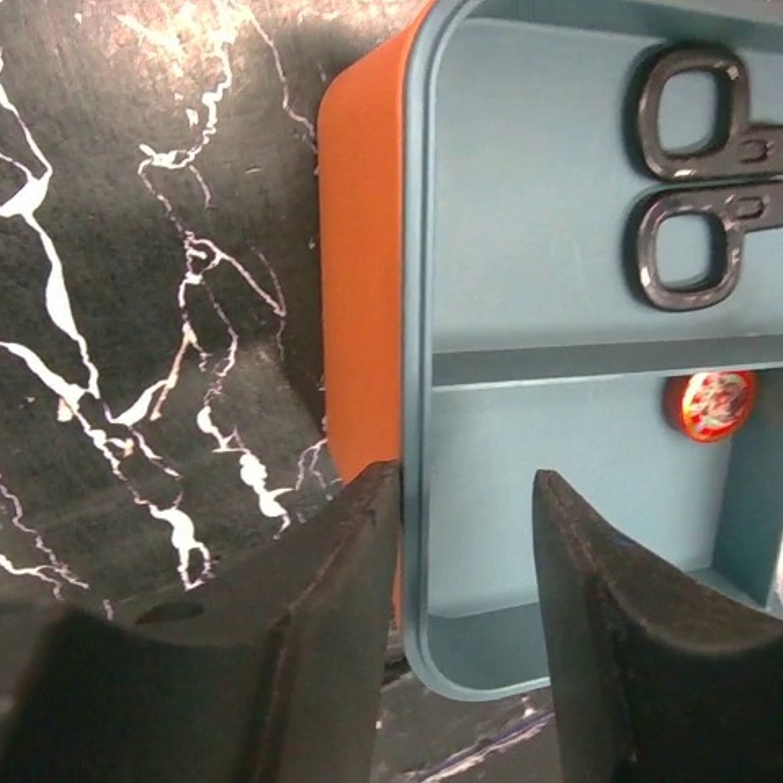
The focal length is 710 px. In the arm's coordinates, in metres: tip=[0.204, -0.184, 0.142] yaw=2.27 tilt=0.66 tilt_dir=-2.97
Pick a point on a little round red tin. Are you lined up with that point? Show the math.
Little round red tin: at (710, 398)
Spot straight below the gripper: (339, 344)
Error right in the picture: about 0.084 m
Error up in the picture: about 0.001 m
Picture right, in the arm's axes = (cos(yaw), sin(yaw)) = (cos(2.27), sin(2.27)) = (-0.644, 0.765)
Picture up, in the arm's axes = (-sin(yaw), cos(yaw)) = (-0.765, -0.644)
Move = error right * picture right + error up * picture up = 0.084 * (-0.644, 0.765) + 0.001 * (-0.765, -0.644) = (-0.055, 0.064) m
New position = tip + move = (0.204, -0.184) + (-0.055, 0.064) = (0.149, -0.120) m
Length of the move = sqrt((-0.055)^2 + 0.064^2) = 0.084 m
Lined up (within 0.02 m)? 0.084 >= 0.02, so no
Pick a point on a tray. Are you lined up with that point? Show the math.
Tray: at (504, 358)
Spot straight below the gripper: (339, 344)
Error right in the picture: about 0.020 m
Error up in the picture: about 0.019 m
Picture right, in the arm's axes = (cos(yaw), sin(yaw)) = (cos(2.27), sin(2.27)) = (-0.644, 0.765)
Picture up, in the arm's axes = (-sin(yaw), cos(yaw)) = (-0.765, -0.644)
Move = error right * picture right + error up * picture up = 0.020 * (-0.644, 0.765) + 0.019 * (-0.765, -0.644) = (-0.027, 0.003) m
New position = tip + move = (0.204, -0.184) + (-0.027, 0.003) = (0.177, -0.181) m
Length of the move = sqrt((-0.027)^2 + 0.003^2) = 0.027 m
Lined up (within 0.02 m)? 0.027 >= 0.02, so no
